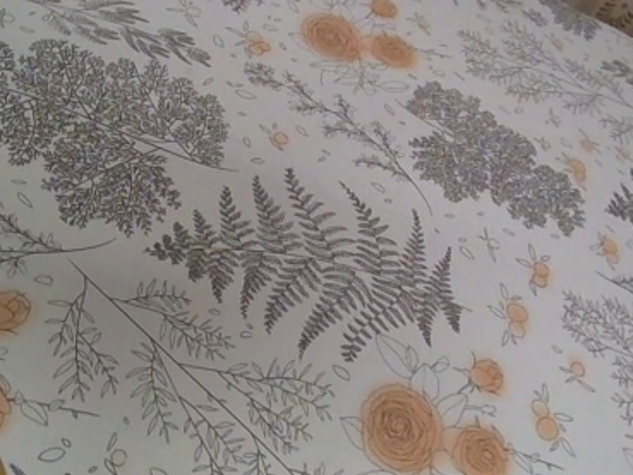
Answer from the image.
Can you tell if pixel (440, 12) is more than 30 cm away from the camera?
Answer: Yes
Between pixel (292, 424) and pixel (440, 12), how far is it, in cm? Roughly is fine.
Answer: 31
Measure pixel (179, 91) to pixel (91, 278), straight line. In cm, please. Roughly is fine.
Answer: 12
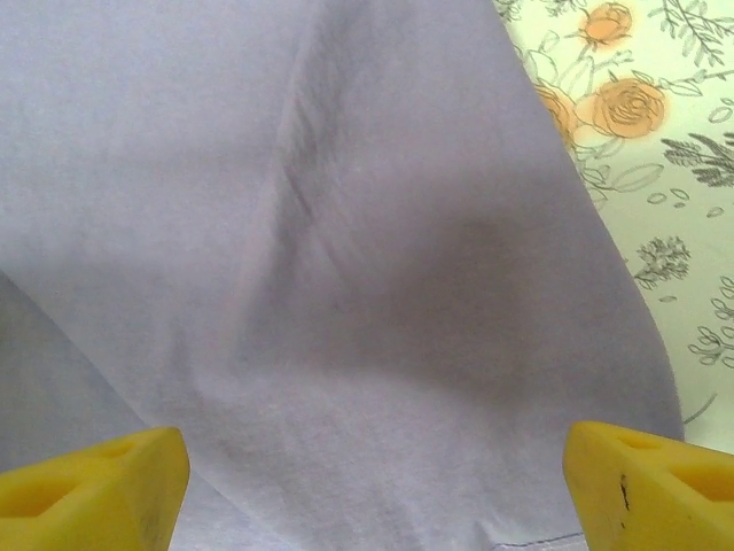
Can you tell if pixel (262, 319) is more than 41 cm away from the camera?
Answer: No
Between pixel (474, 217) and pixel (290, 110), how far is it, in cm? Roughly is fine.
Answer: 10
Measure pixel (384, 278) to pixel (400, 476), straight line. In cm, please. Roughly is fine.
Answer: 8
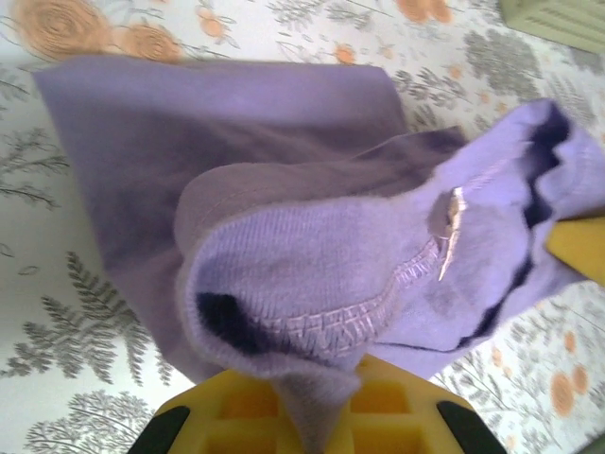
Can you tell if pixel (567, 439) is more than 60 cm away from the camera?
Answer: No
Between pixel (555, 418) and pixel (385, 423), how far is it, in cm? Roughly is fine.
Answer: 38
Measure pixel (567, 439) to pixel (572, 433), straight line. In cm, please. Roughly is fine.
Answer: 1
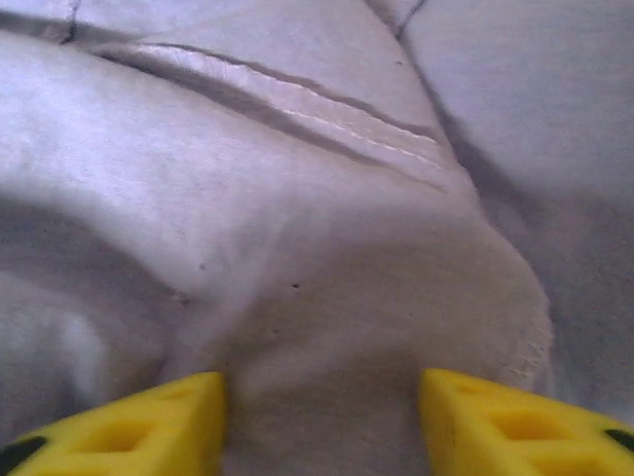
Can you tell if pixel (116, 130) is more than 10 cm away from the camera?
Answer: No
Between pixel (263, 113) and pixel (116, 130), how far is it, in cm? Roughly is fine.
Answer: 3
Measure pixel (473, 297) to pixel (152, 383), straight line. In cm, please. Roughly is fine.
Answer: 8
